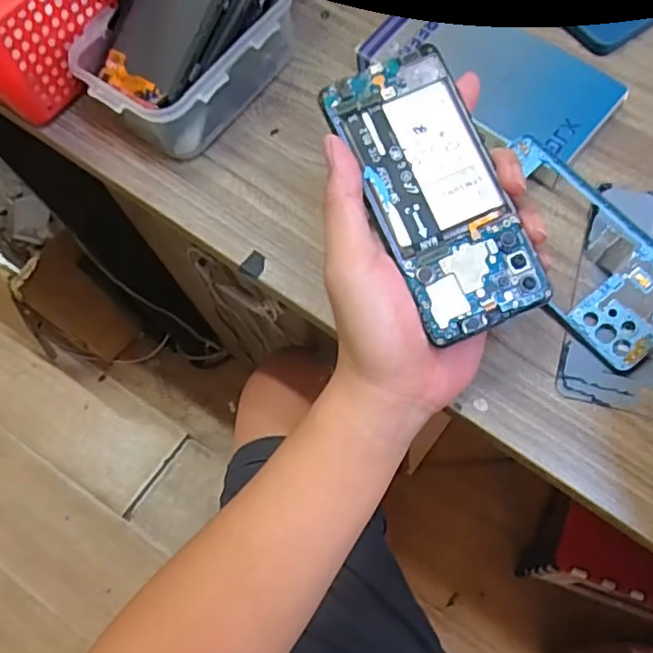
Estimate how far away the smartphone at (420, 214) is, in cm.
31.0
